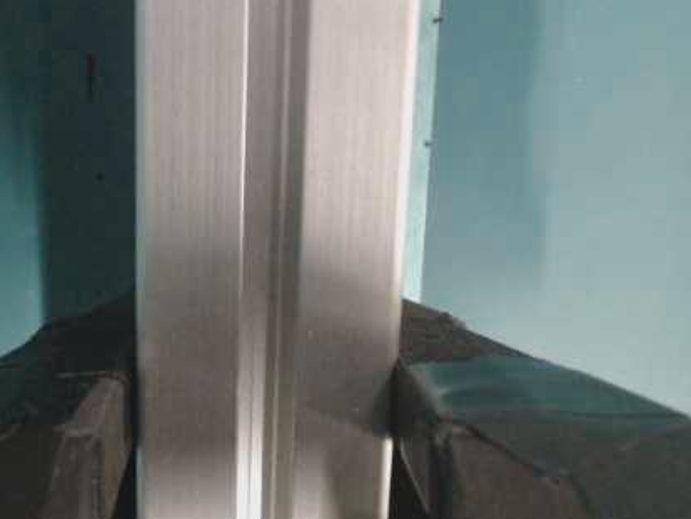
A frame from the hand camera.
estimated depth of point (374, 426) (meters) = 0.117
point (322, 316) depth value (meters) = 0.113
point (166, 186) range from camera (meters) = 0.109
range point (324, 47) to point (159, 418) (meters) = 0.043
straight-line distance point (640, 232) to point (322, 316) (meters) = 0.086
